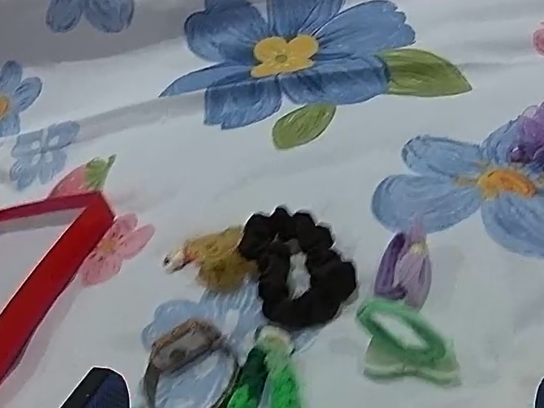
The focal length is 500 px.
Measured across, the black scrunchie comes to 47 mm.
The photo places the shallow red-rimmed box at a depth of 306 mm.
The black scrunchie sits 305 mm from the camera.
